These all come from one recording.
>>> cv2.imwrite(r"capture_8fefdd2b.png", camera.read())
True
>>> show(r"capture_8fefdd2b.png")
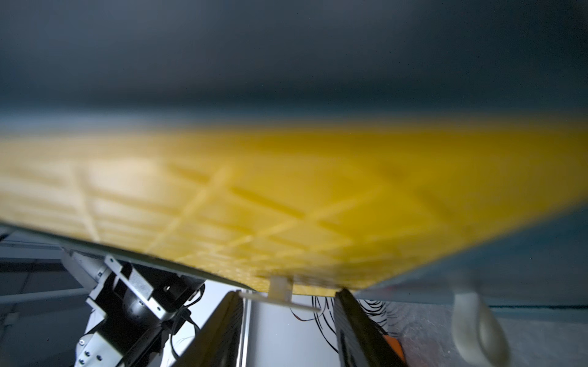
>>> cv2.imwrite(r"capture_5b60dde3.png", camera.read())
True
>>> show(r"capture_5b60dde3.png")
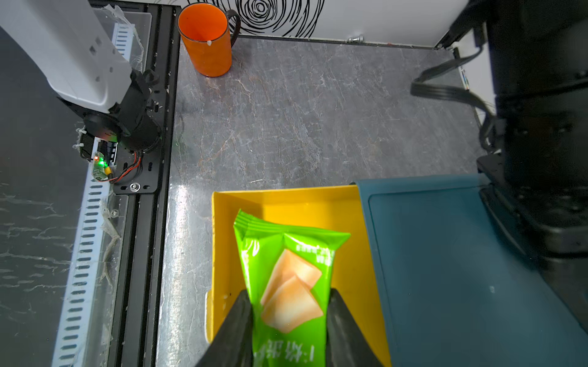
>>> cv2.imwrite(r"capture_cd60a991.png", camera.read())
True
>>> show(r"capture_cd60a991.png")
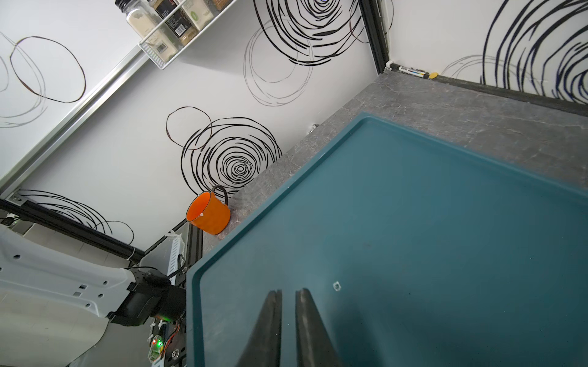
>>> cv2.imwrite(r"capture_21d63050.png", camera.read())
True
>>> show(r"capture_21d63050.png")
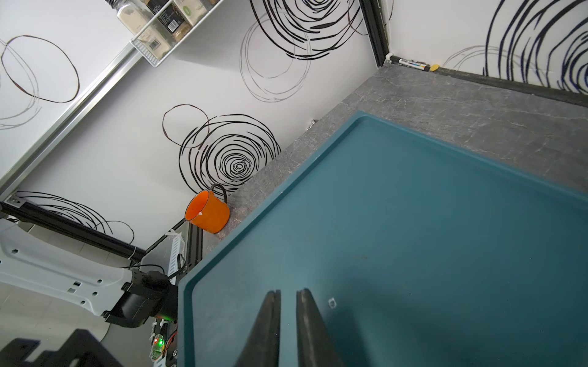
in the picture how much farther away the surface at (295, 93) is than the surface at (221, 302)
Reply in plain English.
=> Something like 46.9 centimeters.
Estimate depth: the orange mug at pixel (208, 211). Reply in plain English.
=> 52.7 centimeters.
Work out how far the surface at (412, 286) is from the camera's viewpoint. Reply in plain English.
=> The depth is 9.3 centimeters.
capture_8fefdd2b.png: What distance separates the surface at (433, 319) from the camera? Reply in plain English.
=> The camera is 30.7 centimeters from the surface at (433, 319).
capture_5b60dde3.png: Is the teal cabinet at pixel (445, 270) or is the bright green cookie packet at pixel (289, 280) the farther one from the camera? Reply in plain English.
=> I'd go with the teal cabinet.
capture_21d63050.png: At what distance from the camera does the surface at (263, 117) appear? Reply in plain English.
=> I'd estimate 62.0 centimeters.
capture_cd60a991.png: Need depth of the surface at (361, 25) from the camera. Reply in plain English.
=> The depth is 56.9 centimeters.
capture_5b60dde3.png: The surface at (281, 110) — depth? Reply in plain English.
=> 44.1 centimeters.
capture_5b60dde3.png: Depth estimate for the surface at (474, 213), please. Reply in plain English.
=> The surface at (474, 213) sits about 18.3 centimeters away.
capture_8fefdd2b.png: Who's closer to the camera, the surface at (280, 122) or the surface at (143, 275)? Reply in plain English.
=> The surface at (280, 122) is nearer the lens.
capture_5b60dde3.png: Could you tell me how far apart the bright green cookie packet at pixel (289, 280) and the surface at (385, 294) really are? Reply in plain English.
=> Straight line: 11.3 centimeters.
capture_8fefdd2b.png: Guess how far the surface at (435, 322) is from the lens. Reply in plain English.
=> That's 30.1 centimeters.
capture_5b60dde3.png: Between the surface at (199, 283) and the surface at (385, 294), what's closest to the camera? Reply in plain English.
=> I'd say the surface at (385, 294).
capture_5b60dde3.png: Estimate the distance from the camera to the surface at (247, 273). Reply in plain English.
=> About 7.9 centimeters from the camera.
